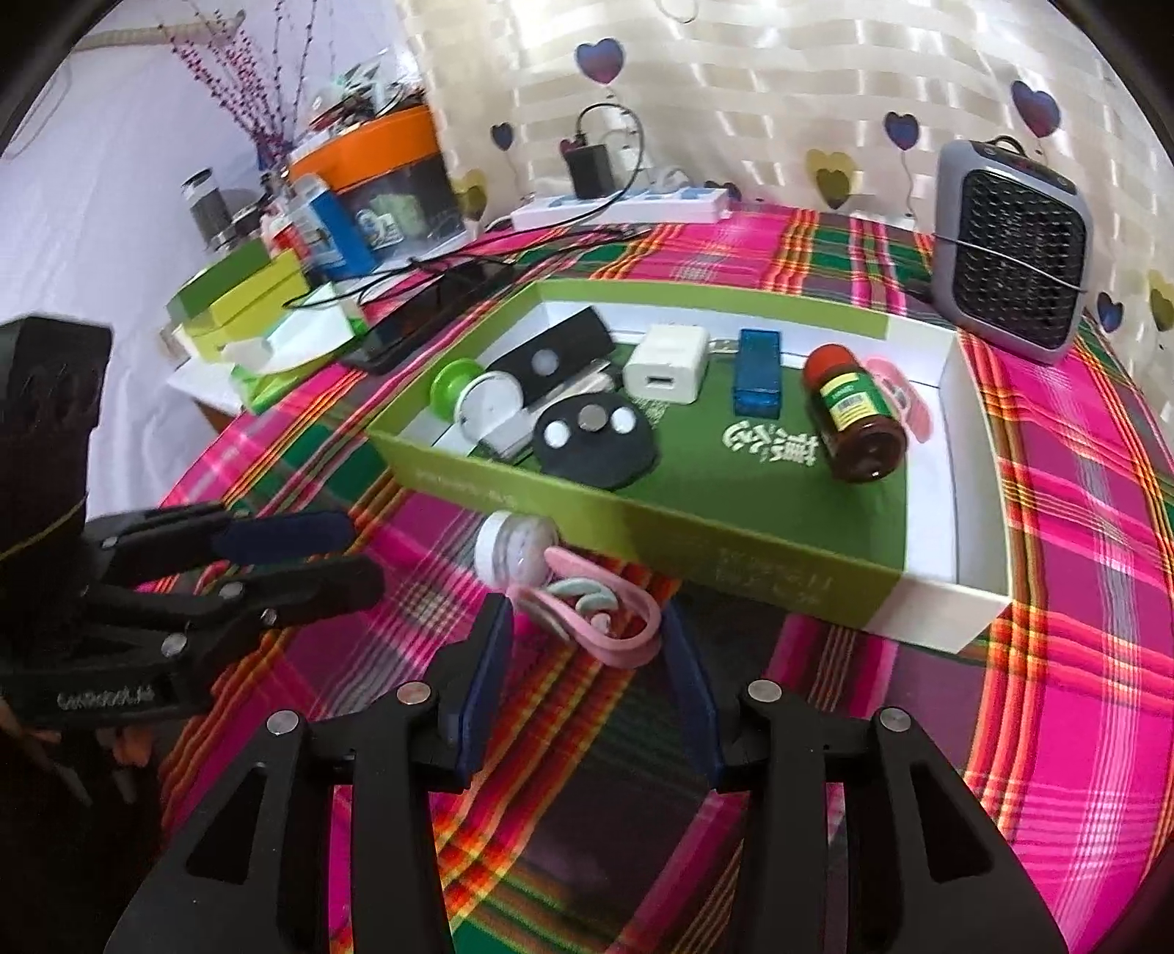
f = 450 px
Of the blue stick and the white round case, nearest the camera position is the white round case.
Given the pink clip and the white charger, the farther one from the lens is the white charger.
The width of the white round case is 2.2cm.
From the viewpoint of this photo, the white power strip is 41.2cm away.
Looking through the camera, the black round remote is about 17.0cm away.
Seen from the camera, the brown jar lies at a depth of 13.4cm.
